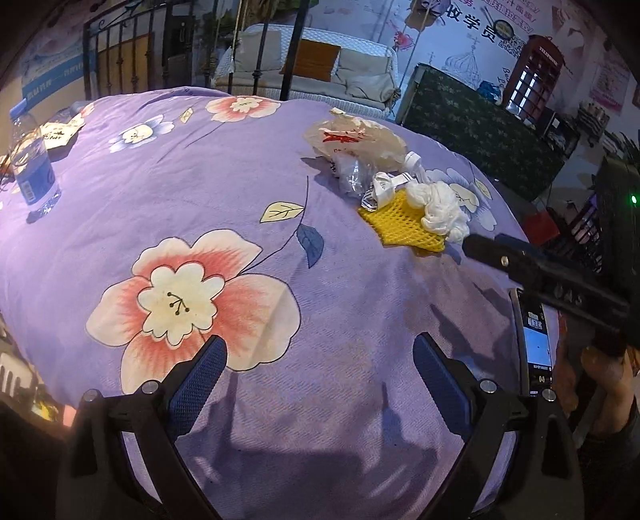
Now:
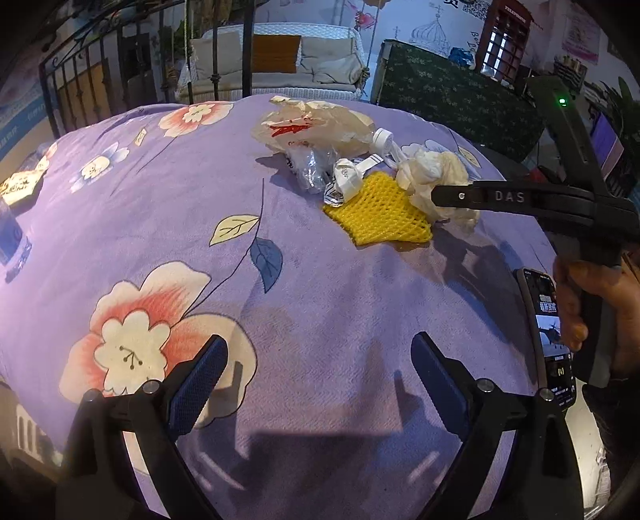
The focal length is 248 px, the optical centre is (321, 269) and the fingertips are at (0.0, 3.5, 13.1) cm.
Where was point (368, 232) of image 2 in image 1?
[394, 235]
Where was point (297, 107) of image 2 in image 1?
[352, 121]
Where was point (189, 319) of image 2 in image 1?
[244, 277]
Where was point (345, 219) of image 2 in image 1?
[377, 222]
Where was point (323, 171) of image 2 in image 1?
[363, 179]
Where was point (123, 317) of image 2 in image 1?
[177, 266]
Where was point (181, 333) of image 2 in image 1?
[235, 287]
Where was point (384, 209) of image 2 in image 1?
[408, 219]
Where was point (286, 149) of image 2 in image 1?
[332, 155]
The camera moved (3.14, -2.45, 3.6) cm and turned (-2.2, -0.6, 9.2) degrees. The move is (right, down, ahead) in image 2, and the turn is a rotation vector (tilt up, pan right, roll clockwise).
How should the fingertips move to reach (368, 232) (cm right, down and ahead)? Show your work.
In image 1: (394, 235)
Lens distortion: too large to triangulate
Depth by eye: about 20.8 cm
Right of the camera = (x - centre x) * depth / focal length = (368 - 321) * 20.8 / 248 = 3.9 cm
Down from the camera = (y - centre y) * depth / focal length = (232 - 269) * 20.8 / 248 = -3.1 cm
Offset = (right, down, depth) - fingertips = (3.9, -3.1, 20.8) - (0.0, 3.5, 13.1) = (3.9, -6.6, 7.7) cm
Would closing now pinch that exact spot? no
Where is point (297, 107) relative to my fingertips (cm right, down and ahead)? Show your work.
In image 1: (352, 121)
Lens distortion: too large to triangulate
Depth by eye: about 18.7 cm
Right of the camera: about -2.2 cm
Down from the camera: about -14.6 cm
Offset = (right, down, depth) - fingertips = (-2.2, -14.6, 18.7) - (0.0, 3.5, 13.1) = (-2.2, -18.1, 5.6) cm
Would closing now pinch that exact spot? no
